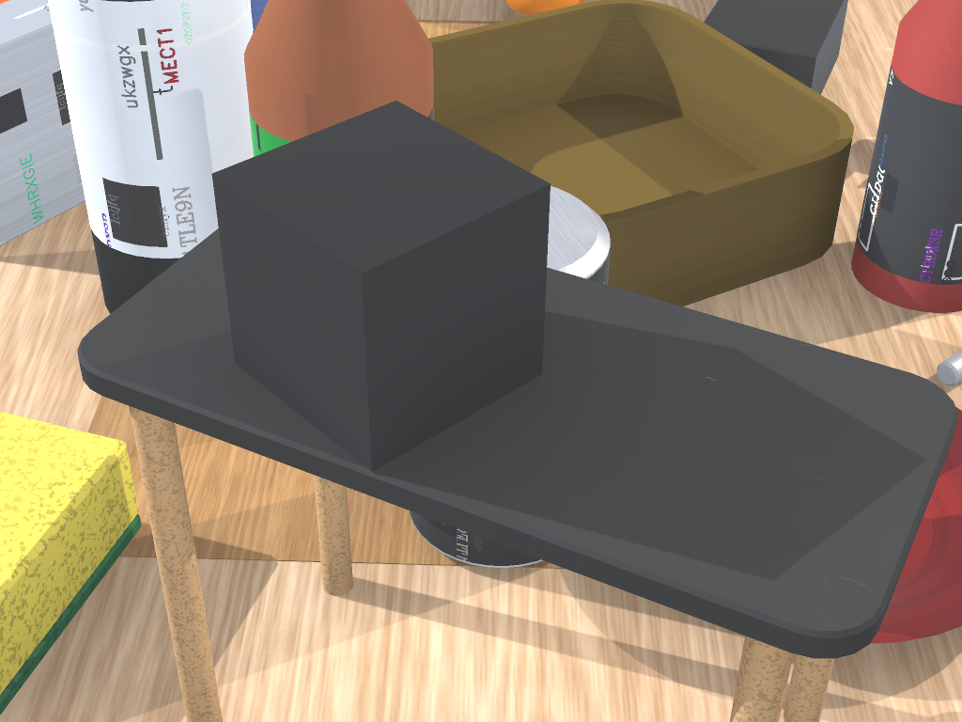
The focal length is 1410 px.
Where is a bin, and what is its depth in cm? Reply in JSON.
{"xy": [656, 135], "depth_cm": 73.7}
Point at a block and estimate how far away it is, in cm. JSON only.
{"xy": [384, 277], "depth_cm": 28.6}
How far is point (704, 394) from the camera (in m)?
0.335
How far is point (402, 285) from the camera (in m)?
0.290
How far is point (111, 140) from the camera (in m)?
0.545
